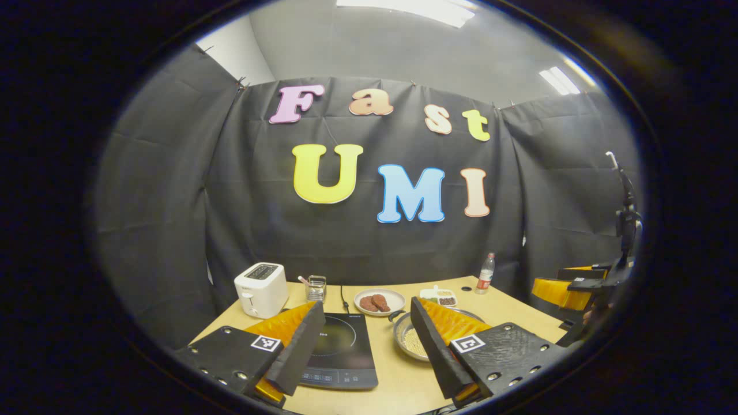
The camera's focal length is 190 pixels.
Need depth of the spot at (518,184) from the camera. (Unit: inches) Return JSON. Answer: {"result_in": 38.2}
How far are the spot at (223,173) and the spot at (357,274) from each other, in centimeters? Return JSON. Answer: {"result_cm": 98.5}
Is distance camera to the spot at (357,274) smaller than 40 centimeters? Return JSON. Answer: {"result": false}
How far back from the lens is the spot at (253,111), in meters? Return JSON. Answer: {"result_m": 0.808}
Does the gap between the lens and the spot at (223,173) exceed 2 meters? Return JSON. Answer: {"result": false}
